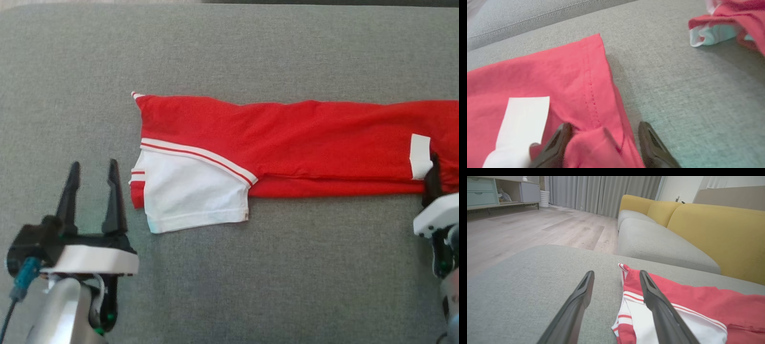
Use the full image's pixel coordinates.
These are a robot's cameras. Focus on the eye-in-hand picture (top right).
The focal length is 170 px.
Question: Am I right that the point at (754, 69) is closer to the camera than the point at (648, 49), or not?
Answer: Yes

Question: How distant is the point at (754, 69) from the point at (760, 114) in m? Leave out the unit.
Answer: 0.038

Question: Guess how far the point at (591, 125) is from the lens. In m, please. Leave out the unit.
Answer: 0.094

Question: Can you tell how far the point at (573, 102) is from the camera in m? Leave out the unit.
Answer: 0.102

